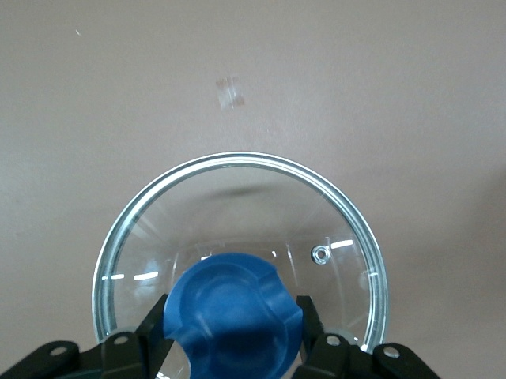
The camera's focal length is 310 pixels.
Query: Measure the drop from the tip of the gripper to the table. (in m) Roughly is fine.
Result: ~0.14 m
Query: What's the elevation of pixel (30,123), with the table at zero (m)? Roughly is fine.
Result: ~0.00 m
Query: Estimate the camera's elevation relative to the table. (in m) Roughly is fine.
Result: ~0.30 m
